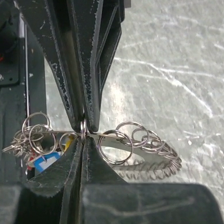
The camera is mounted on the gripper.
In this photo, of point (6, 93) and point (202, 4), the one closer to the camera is point (6, 93).
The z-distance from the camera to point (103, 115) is 43.0 cm.
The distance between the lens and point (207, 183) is 39.8 cm.
